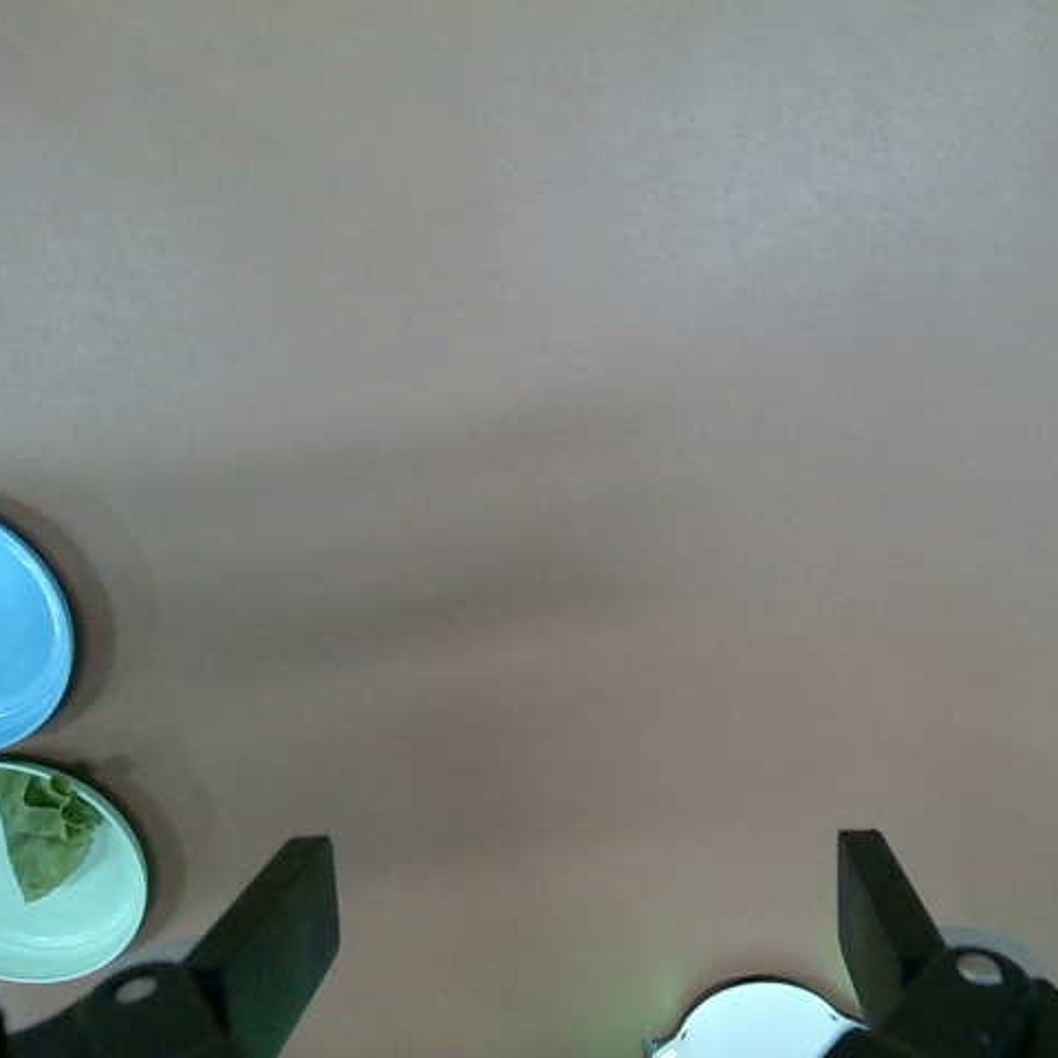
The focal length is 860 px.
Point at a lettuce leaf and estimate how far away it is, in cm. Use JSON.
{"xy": [51, 825], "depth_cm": 62.7}
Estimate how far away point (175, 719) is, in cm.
63.8
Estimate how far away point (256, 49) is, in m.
0.51
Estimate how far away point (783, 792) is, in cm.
64.9
